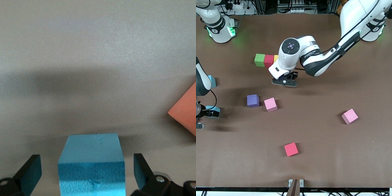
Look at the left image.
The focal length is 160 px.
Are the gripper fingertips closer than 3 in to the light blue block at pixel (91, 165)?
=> Yes.
